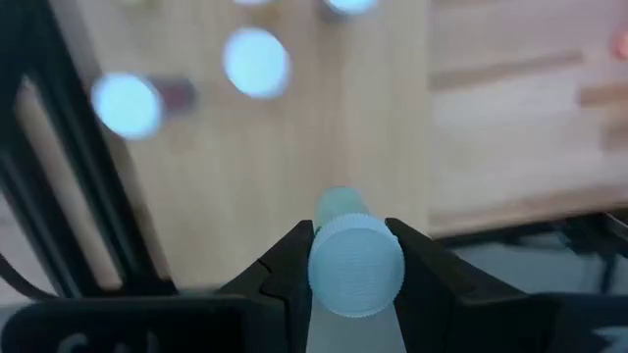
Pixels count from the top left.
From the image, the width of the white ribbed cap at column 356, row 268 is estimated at 2.4 cm.
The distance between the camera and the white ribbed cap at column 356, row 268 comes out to 7.8 cm.
